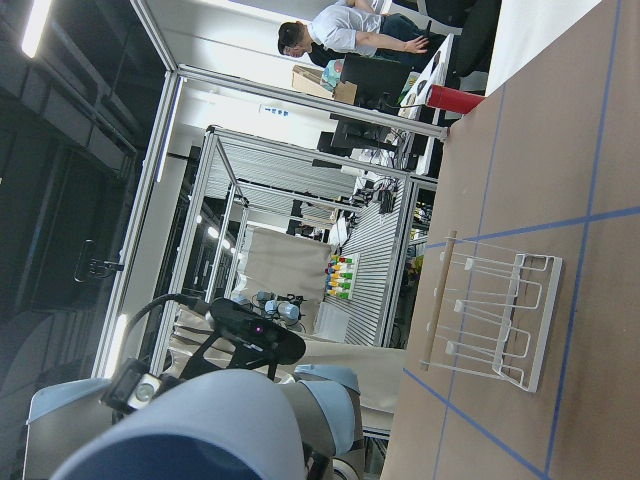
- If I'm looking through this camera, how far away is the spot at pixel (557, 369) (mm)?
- 714 millimetres or so.
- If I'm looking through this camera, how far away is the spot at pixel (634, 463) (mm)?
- 538 millimetres or so.
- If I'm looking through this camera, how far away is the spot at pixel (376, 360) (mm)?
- 1967 millimetres or so.
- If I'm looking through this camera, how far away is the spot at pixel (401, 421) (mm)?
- 1387 millimetres or so.
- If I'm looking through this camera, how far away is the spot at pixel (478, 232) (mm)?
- 1121 millimetres or so.
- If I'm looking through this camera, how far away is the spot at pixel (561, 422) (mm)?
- 680 millimetres or so.
